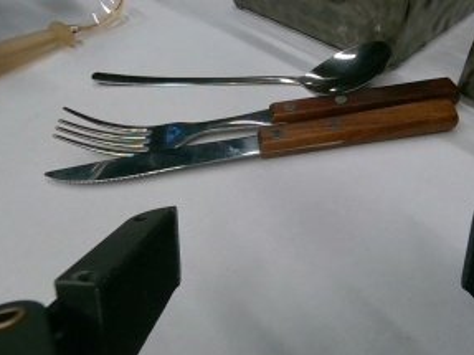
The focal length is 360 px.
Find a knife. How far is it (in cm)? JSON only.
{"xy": [405, 119], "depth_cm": 16.9}
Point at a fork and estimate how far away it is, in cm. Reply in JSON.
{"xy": [116, 139], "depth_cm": 19.1}
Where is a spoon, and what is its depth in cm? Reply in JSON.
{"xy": [354, 65], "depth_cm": 19.1}
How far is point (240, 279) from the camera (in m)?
0.137
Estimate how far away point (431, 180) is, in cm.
15.9
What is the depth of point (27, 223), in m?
0.162
